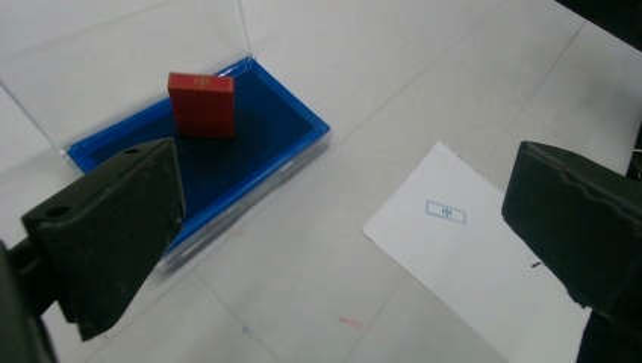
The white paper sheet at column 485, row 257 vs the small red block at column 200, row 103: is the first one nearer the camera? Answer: No
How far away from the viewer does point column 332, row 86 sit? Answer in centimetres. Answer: Roughly 26.8 centimetres
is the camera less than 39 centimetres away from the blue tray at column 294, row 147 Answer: Yes
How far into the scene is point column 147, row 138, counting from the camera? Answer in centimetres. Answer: Roughly 19.3 centimetres
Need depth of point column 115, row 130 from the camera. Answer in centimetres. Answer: Roughly 18.8 centimetres
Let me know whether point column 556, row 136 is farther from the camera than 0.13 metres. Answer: Yes
